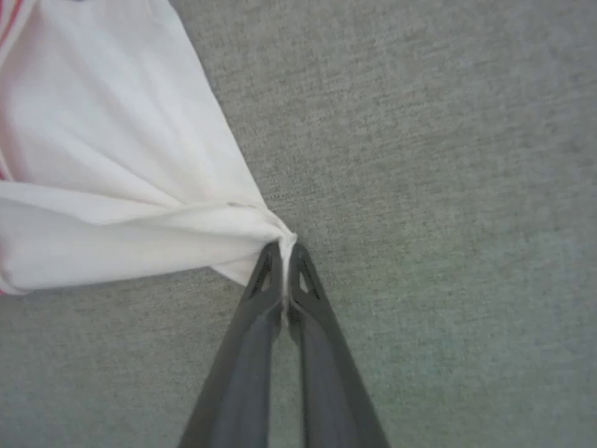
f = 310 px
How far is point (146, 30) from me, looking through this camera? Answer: Estimated at 8.9 centimetres.
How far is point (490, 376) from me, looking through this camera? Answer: Estimated at 9.8 centimetres.
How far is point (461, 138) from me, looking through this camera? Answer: Estimated at 9.0 centimetres.
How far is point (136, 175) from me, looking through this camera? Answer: Estimated at 9.4 centimetres.
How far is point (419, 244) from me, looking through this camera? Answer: Estimated at 9.4 centimetres.
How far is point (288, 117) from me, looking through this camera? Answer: Estimated at 9.3 centimetres.
